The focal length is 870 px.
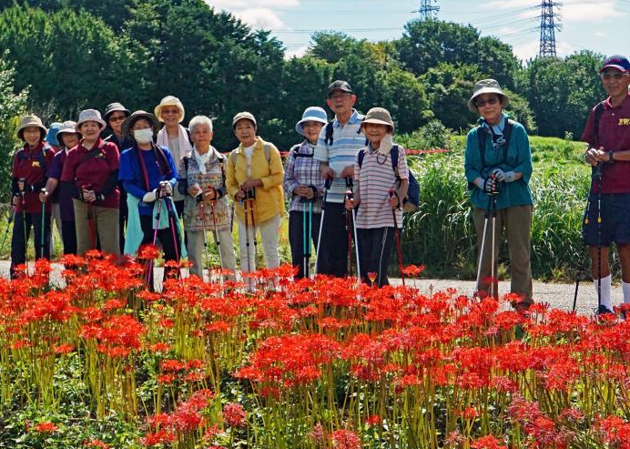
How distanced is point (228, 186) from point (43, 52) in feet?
137

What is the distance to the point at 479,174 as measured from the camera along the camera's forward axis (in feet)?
25.3

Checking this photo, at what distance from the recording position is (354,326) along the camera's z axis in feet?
19.3

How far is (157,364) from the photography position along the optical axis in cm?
598

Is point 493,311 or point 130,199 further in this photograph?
point 130,199

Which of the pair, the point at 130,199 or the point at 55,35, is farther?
the point at 55,35

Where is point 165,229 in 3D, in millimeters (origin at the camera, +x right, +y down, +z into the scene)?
(-1480, 45, 8603)

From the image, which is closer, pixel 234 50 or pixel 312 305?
pixel 312 305

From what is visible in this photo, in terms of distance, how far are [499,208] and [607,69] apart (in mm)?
1488

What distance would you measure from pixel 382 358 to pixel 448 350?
0.60 metres

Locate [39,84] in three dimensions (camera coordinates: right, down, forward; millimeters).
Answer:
(-14474, -7371, 45711)

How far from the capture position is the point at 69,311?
5.47 m

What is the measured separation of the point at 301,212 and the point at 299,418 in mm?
4366

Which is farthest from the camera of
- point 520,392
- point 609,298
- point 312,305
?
point 609,298

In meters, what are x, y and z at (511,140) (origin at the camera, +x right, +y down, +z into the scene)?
(1.72, -0.73, 7.57)

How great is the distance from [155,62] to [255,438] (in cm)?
4732

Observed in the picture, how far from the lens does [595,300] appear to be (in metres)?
9.38

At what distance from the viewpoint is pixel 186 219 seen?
29.7ft

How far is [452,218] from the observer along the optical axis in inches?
472

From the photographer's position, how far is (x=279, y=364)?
174 inches

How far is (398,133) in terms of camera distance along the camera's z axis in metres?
60.8

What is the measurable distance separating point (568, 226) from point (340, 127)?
4.28m

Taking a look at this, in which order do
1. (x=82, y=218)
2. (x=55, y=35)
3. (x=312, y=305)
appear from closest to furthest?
(x=312, y=305) < (x=82, y=218) < (x=55, y=35)
